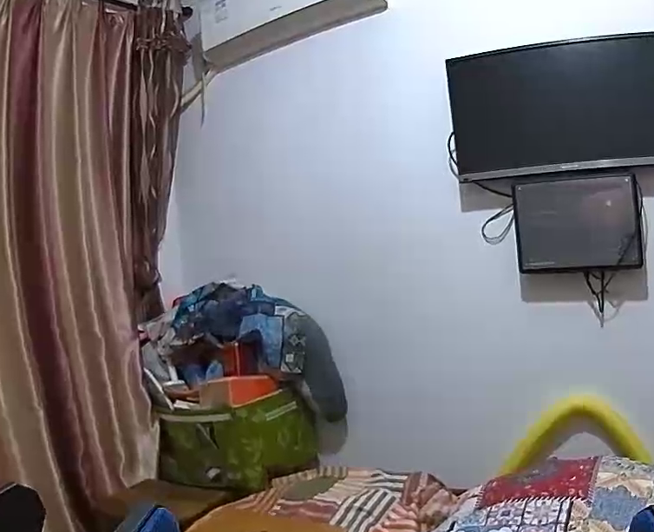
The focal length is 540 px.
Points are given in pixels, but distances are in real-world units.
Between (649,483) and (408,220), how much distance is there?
48.67 inches

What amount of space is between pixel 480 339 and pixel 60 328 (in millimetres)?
1471

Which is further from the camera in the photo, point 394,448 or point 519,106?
point 394,448

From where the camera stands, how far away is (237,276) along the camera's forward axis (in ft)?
7.462

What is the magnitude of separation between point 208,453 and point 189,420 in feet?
0.453

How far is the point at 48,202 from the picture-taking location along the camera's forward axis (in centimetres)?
179.3

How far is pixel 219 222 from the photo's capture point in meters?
2.325

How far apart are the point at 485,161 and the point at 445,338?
617 mm

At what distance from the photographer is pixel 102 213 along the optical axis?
6.601 feet

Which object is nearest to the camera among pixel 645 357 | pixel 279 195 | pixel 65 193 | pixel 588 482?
pixel 588 482

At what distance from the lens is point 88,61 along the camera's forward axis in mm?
2049

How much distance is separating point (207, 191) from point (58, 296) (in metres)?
0.846

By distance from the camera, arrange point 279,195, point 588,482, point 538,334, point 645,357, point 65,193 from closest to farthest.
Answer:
point 588,482, point 645,357, point 538,334, point 65,193, point 279,195

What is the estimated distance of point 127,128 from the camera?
2.193 metres

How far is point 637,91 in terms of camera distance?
139.3 centimetres

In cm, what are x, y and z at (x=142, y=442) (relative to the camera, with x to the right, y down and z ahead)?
(-70.5, 62.5, 184.9)

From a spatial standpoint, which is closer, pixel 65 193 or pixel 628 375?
pixel 628 375

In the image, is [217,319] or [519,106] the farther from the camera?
[217,319]

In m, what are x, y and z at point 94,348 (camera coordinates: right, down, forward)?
(-0.866, 0.269, 1.839)

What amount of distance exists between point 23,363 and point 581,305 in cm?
183.8

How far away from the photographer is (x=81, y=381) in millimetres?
1758

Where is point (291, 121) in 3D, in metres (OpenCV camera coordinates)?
(-0.155, -0.586, 2.128)

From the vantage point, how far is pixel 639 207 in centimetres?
140.6
